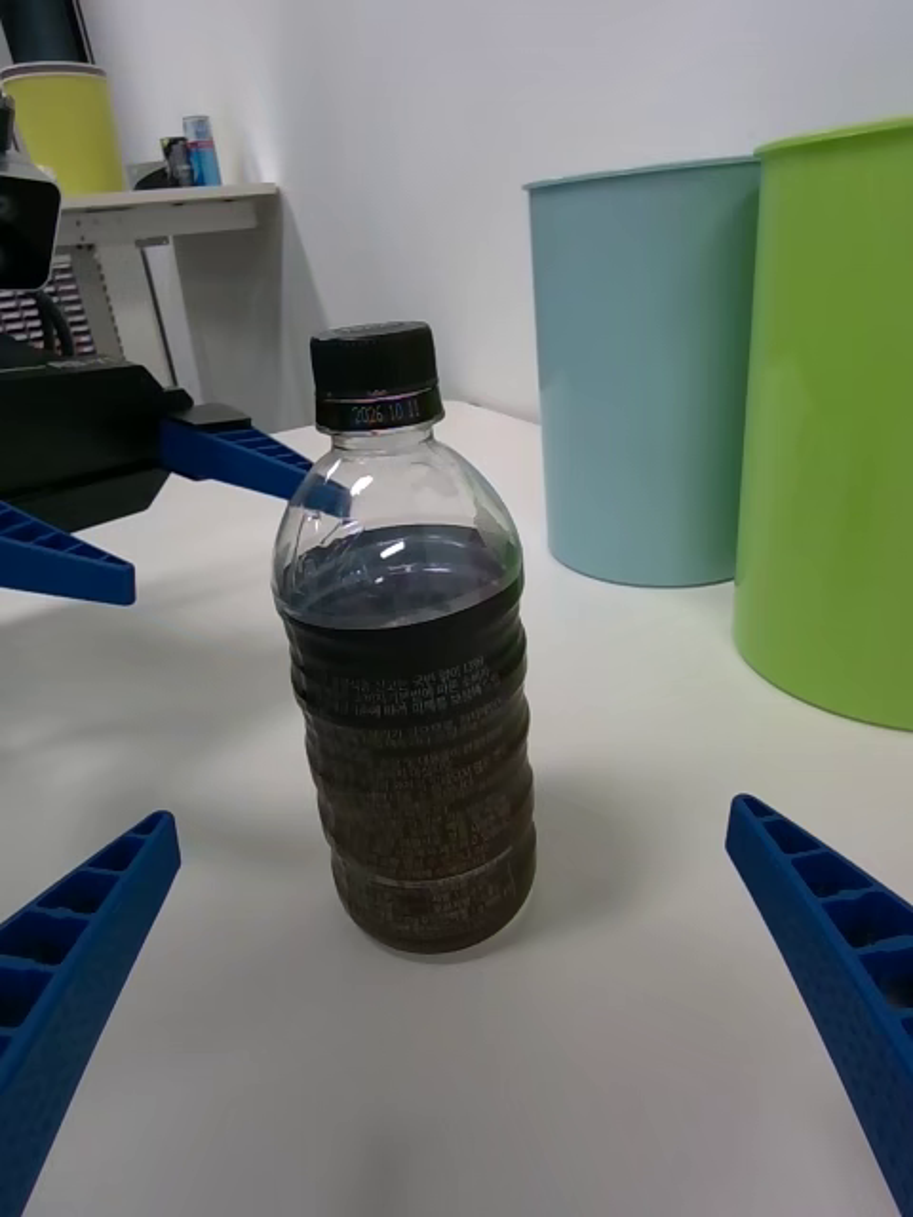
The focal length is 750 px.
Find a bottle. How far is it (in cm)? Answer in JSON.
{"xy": [407, 656], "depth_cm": 18.2}
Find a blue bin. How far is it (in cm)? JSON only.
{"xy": [636, 373], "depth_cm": 38.9}
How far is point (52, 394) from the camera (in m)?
0.268
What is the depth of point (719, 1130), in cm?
18.1
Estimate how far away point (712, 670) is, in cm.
36.3
